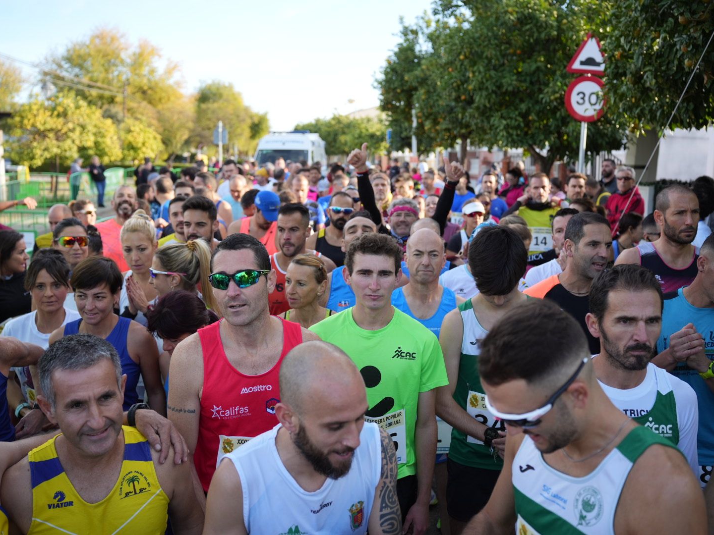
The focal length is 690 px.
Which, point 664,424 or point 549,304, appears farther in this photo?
point 664,424

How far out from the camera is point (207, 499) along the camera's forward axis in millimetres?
2770

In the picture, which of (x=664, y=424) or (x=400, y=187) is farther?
(x=400, y=187)

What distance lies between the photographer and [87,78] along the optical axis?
55735mm

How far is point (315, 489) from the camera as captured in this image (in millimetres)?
2612

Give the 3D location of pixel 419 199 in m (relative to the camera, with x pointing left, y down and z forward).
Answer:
(-0.89, -0.97, 9.91)

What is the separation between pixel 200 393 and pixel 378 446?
996mm

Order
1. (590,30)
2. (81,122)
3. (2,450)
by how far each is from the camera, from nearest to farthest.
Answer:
(2,450)
(590,30)
(81,122)

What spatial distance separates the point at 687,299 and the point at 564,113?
966 cm

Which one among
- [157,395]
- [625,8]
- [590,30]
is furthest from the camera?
[590,30]

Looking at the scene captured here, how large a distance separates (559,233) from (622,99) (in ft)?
4.76

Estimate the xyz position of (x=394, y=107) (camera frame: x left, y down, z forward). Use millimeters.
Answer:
(-1584, -6792, 29251)

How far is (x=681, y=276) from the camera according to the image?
16.1 ft

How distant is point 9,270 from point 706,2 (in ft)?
19.0

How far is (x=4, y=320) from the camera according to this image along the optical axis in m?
5.89

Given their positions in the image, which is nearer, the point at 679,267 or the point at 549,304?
the point at 549,304

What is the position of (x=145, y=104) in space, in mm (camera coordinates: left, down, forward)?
(16514, -12757, 53754)

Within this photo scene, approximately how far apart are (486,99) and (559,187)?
116 inches

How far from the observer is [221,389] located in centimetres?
329

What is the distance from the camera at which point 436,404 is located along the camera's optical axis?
3786 millimetres

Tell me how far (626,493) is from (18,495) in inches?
92.6

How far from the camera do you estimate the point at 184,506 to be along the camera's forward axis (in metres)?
3.03

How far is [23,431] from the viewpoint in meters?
3.47
